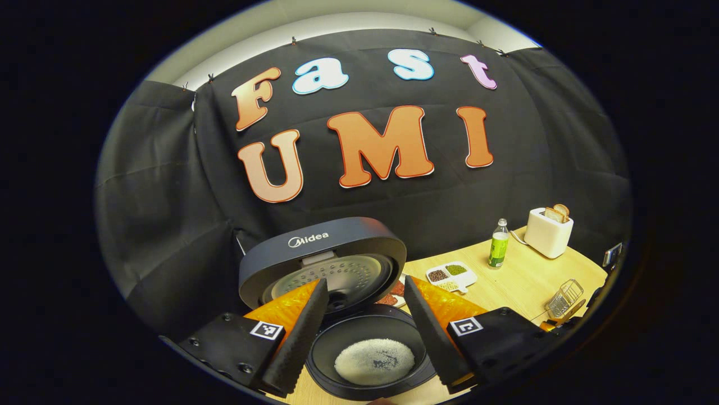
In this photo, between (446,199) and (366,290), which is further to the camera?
(446,199)

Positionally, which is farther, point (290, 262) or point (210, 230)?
point (210, 230)

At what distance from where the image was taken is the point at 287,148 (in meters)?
0.638

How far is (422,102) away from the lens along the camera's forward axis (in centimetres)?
54.5

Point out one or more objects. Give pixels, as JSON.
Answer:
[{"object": "open cooker", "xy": [371, 355]}]

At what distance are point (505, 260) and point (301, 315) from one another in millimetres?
773

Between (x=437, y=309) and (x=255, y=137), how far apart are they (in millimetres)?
856

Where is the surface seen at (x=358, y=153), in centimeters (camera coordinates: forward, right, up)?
(60.4, -0.8, 20.6)

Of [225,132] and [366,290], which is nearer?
[366,290]

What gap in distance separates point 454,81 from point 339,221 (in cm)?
81.2

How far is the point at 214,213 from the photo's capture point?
0.680m

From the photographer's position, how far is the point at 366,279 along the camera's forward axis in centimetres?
26.1

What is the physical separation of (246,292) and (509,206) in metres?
1.033

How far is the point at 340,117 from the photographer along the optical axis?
0.574 m

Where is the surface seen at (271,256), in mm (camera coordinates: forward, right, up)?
(144, -82, -53)

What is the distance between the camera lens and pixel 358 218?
0.189m

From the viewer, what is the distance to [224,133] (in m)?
0.647

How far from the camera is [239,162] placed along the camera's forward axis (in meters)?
0.689
